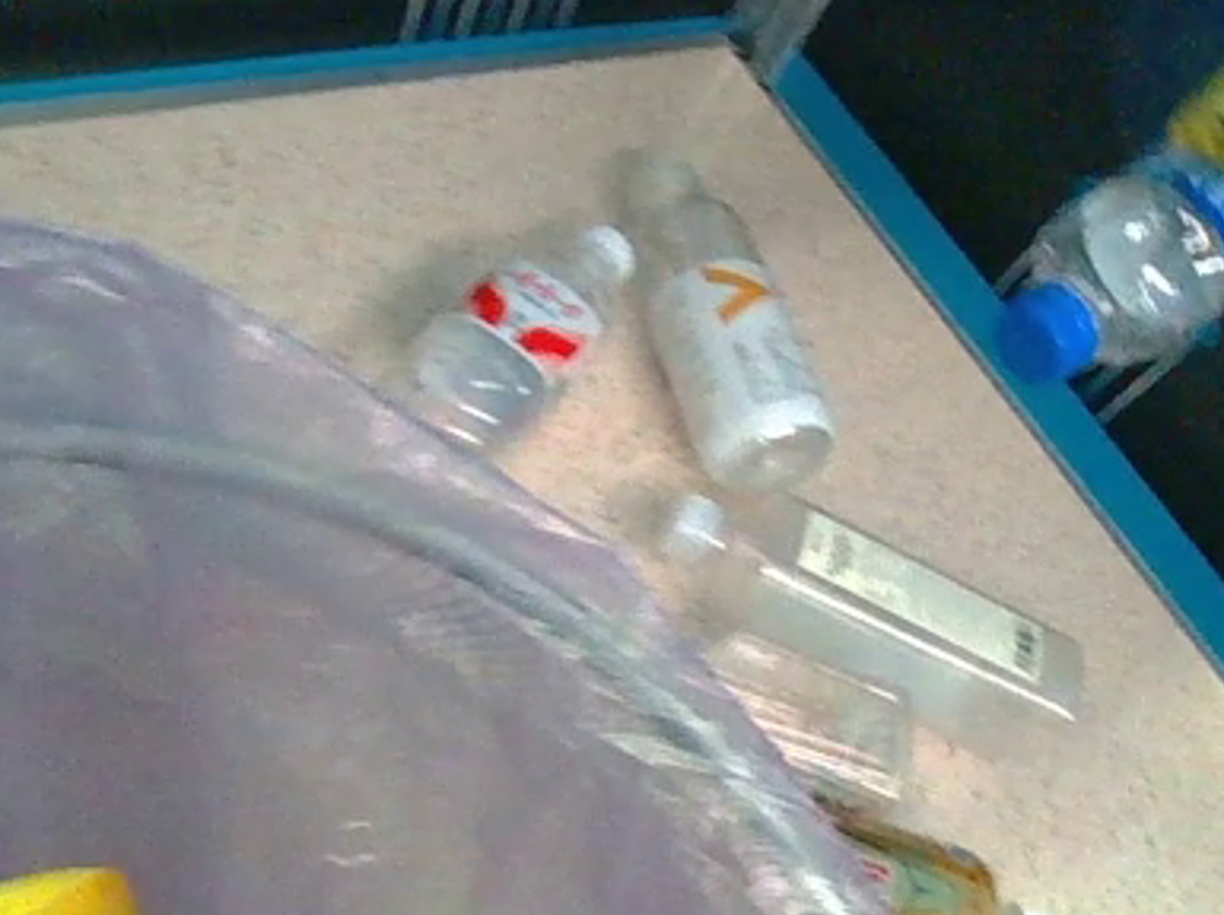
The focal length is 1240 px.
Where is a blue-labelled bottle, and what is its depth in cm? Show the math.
Position in the image: (1136, 268)
Endpoints: (1072, 203), (1197, 329)
Size in pixels = √((1197 − 1072)² + (329 − 203)²) = 177 px
Actual size ≈ 5.9 cm
Distance from the camera = focal length × actual size ÷ size in pixels = 1240 × 5.9 ÷ 177 = 41.3 cm
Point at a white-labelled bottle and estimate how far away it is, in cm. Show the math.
Position in the image: (732, 357)
Endpoints: (656, 345), (780, 295)
Size in pixels = √((780 − 656)² + (345 − 295)²) = 134 px
Actual size ≈ 6.5 cm
Distance from the camera = focal length × actual size ÷ size in pixels = 1240 × 6.5 ÷ 134 = 60.1 cm
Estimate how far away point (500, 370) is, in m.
0.514
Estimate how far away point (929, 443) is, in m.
0.704
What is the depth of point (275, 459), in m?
0.177
